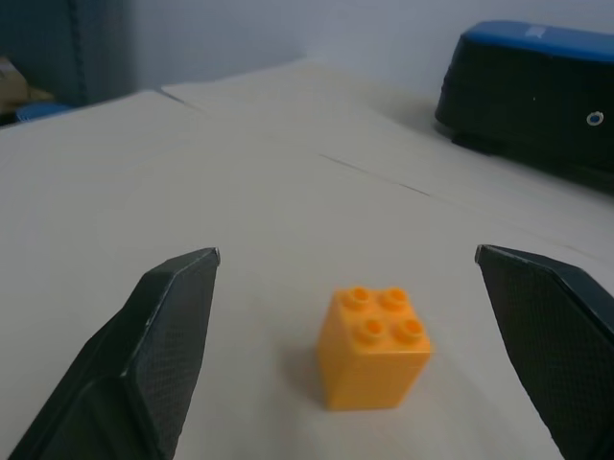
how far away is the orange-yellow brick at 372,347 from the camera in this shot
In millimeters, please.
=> 124 mm.
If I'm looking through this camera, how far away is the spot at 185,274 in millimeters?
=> 78 mm.
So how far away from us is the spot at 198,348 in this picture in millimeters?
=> 82 mm.
